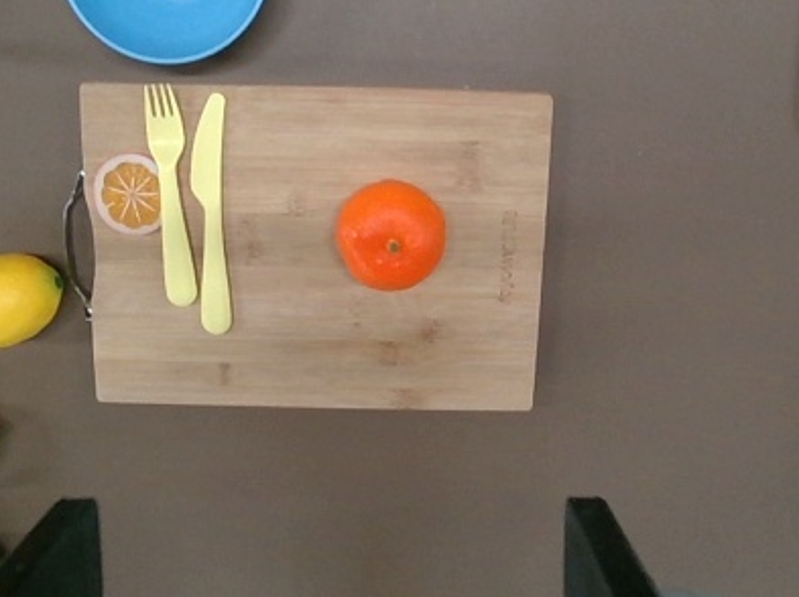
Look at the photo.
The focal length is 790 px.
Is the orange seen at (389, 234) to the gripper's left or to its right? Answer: right
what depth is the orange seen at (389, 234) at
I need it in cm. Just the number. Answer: 51.0
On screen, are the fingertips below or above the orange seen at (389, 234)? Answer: below
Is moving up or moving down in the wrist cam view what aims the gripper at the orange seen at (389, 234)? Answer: up
